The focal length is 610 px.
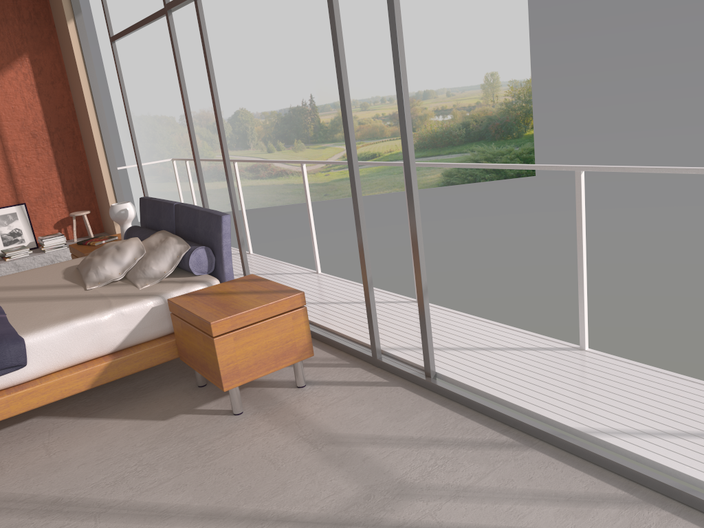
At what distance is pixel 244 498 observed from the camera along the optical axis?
2568mm

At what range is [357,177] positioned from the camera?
131 inches

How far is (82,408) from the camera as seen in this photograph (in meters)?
3.60

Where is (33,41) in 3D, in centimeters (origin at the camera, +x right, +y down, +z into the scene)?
(-371, -259, 710)

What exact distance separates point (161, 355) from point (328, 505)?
1614 millimetres

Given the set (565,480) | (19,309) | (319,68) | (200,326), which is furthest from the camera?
(319,68)

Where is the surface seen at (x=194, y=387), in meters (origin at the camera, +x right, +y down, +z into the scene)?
(-0.95, 0.74, 3.68)

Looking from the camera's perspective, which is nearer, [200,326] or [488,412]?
[488,412]

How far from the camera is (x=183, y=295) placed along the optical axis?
359 cm

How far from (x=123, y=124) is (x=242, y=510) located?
24.0 m

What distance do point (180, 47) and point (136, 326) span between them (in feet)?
71.8

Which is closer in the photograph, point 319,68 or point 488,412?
point 488,412

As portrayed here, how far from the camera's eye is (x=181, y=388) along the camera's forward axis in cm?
368

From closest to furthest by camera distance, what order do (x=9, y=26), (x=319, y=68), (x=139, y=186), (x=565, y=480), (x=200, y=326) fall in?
(x=565, y=480), (x=200, y=326), (x=9, y=26), (x=319, y=68), (x=139, y=186)

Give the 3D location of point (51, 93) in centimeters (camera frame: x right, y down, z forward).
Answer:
(-359, -204, 728)

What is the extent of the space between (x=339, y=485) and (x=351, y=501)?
0.40ft

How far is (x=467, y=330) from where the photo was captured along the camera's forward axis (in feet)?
12.5

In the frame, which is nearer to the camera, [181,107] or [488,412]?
[488,412]

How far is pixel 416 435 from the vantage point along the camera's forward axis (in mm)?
2867

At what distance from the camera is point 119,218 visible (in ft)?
17.5

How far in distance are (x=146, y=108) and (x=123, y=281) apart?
21.6 metres

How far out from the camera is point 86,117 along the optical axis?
23.3ft

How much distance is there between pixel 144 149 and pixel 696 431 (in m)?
24.3
